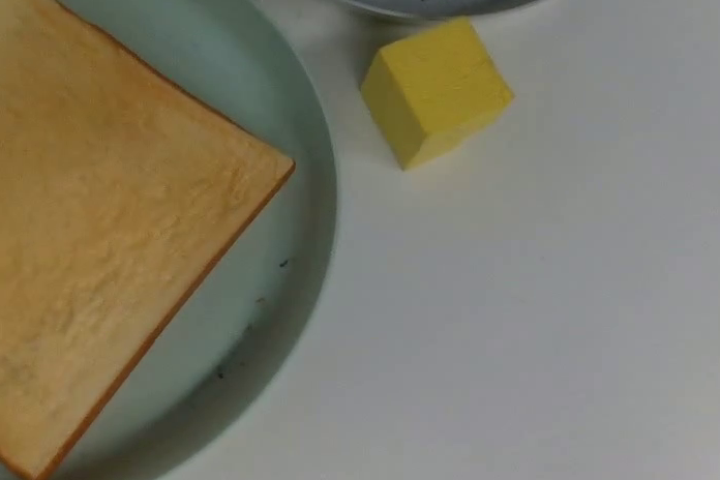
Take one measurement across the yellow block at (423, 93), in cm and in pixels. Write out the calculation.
Physical size ~ 4.8 cm
Opposite edges: (374, 122), (490, 56)
Size in the image = sqrt((490 - 374)**2 + (122 - 56)**2) = 133 px
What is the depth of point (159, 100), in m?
0.296
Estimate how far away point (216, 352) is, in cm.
28.9
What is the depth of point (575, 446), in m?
0.310
